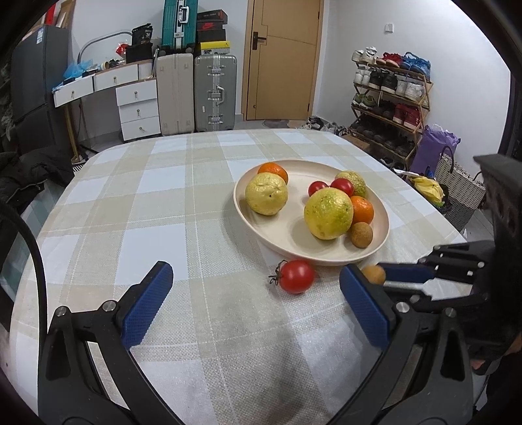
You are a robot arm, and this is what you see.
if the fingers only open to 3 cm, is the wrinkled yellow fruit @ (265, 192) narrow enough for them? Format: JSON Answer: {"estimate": false}
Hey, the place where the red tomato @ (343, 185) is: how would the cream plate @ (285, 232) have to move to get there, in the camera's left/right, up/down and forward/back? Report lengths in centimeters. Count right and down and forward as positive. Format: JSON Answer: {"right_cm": 7.1, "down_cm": -5.3, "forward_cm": 0.7}
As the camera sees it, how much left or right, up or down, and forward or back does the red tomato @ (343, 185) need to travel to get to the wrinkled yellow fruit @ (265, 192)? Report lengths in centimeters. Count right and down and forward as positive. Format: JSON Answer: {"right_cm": -9.4, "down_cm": 1.1, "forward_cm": -1.7}
